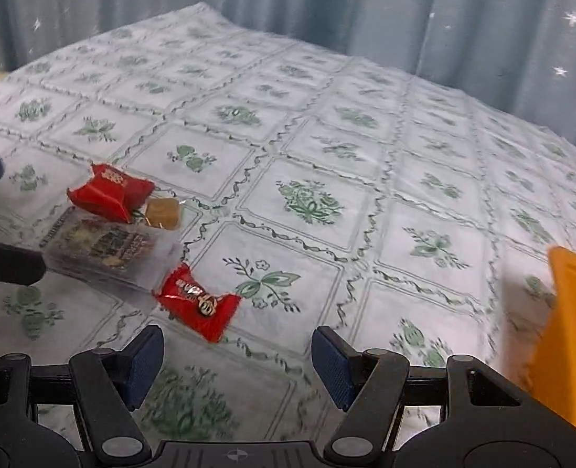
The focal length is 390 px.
Pixel (463,169) appears at a camera distance of 371 millimetres.
Measured in 3D, the distance from pixel (377,188) to pixel (494,145) is 242 millimetres.
A string stretched from pixel (167,414) to pixel (276,379) would measure 54 millimetres.
From the viewpoint of this photo, pixel (167,414) is 157 millimetres away.
Pixel (275,404) lies at a distance from pixel (470,161) of about 335 millimetres.
Pixel (494,145) appears at a camera distance of 441 millimetres.
